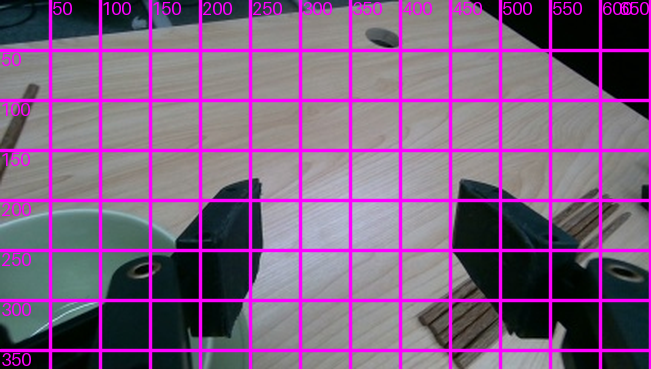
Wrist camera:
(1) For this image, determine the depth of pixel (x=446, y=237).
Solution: 32.1 centimetres
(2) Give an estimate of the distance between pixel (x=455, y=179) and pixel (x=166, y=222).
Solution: 29.1 centimetres
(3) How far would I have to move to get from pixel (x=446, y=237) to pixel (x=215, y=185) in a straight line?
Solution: 22.2 centimetres
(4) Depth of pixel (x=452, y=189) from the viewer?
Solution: 35.9 centimetres
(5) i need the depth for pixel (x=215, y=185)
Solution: 30.0 centimetres
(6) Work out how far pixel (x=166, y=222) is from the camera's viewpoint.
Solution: 26.0 centimetres
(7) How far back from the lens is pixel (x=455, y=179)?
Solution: 36.8 centimetres
